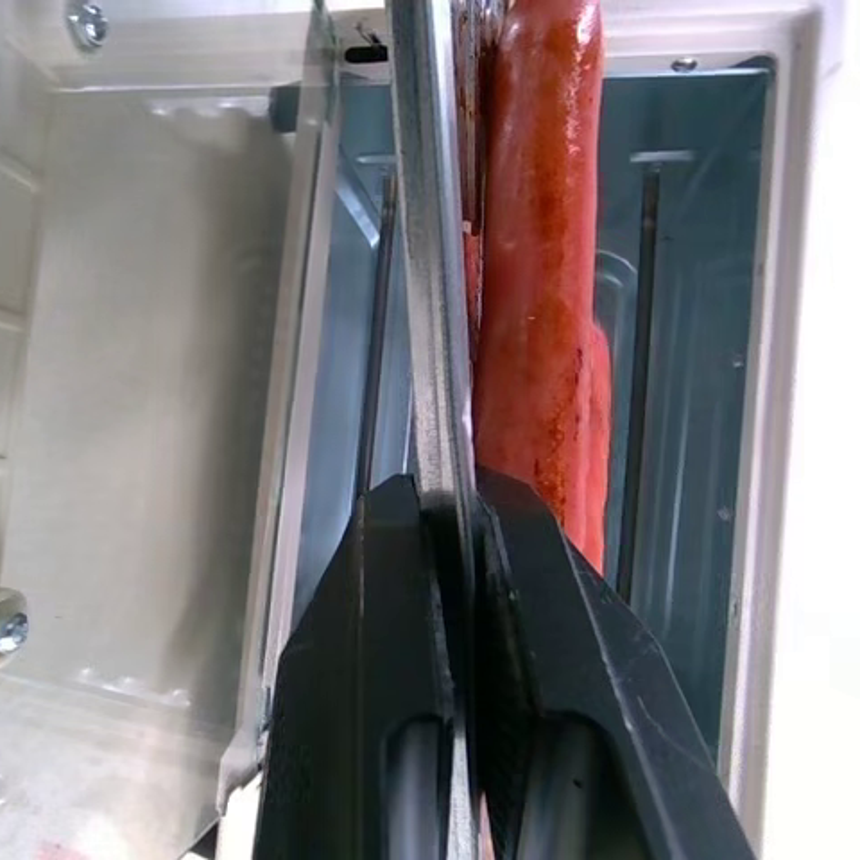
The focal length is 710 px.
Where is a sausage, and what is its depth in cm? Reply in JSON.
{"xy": [540, 205], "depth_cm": 9.9}
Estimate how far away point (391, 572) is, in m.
0.068
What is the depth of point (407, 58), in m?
0.069
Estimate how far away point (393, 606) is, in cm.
6.4
